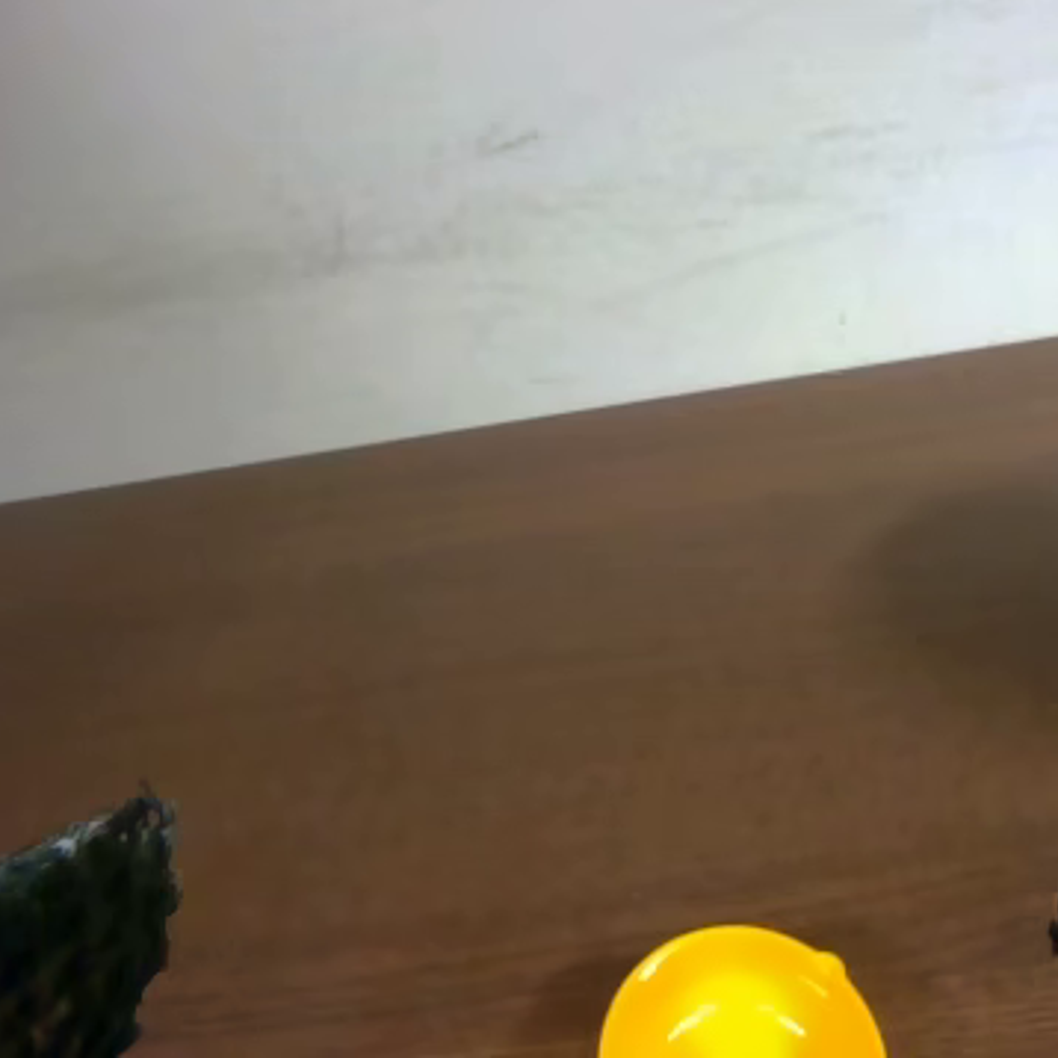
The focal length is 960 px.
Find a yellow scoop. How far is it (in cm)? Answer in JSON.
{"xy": [734, 994], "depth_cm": 24.1}
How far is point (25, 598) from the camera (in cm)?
52.7
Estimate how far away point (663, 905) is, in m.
0.292
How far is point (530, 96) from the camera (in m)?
0.533
